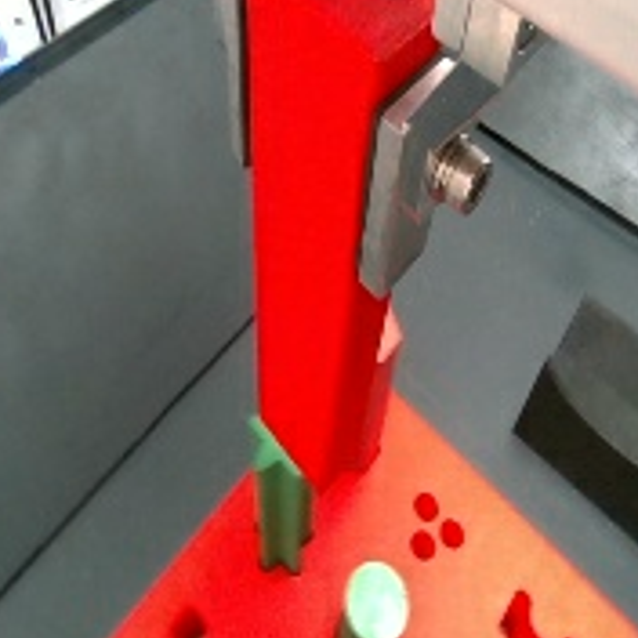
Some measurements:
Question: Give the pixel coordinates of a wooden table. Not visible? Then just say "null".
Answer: null

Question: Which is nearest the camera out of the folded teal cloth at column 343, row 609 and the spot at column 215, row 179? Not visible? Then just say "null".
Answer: null

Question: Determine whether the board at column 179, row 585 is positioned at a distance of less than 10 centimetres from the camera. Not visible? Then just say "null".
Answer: No.

